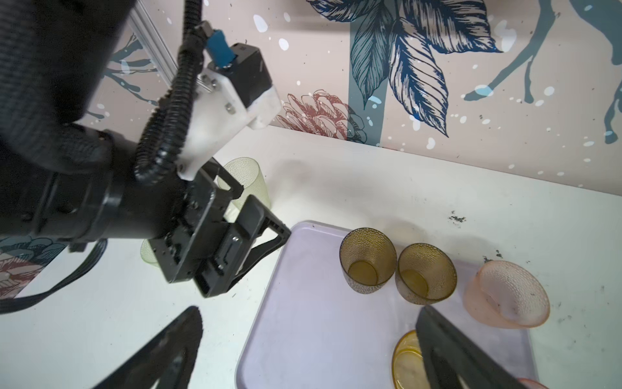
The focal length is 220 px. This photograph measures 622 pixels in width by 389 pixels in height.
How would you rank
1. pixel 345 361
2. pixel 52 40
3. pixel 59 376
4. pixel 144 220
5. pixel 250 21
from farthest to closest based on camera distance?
pixel 250 21 → pixel 59 376 → pixel 345 361 → pixel 144 220 → pixel 52 40

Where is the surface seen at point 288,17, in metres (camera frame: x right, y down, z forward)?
(-0.045, -0.331, 0.447)

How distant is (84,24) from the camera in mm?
74

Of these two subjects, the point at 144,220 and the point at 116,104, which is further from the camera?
the point at 116,104

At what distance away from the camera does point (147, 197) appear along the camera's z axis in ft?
0.414

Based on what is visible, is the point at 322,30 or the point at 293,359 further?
the point at 322,30

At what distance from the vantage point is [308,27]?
1.455 ft

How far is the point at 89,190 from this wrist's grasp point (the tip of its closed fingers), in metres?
0.118

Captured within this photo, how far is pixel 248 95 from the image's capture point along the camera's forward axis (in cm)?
15.0

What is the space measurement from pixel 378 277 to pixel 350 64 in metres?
0.398

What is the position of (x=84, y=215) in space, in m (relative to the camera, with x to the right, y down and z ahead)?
(-0.110, 0.011, 0.106)

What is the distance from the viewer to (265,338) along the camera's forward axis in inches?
13.49

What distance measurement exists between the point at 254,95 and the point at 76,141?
0.096 m

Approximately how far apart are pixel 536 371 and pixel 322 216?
1.186 ft

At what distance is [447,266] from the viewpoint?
30.3 centimetres

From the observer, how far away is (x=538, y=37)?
1.052 ft

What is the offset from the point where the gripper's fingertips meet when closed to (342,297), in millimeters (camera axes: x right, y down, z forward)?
(54, 115, 268)

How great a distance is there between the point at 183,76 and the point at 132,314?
1.509 feet

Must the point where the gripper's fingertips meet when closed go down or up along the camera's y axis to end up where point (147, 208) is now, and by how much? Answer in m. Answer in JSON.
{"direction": "up", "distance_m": 0.041}

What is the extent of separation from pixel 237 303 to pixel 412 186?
40.7 centimetres

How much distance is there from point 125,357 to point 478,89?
745mm

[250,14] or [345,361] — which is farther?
[250,14]

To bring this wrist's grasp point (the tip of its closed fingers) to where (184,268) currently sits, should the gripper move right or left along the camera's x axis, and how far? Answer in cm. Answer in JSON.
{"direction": "left", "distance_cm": 7.7}

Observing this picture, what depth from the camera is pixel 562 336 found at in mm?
302

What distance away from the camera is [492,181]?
453 mm

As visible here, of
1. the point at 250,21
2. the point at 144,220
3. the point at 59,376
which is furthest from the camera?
the point at 250,21

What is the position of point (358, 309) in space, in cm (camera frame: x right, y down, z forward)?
(7.7, 17.8, 34.9)
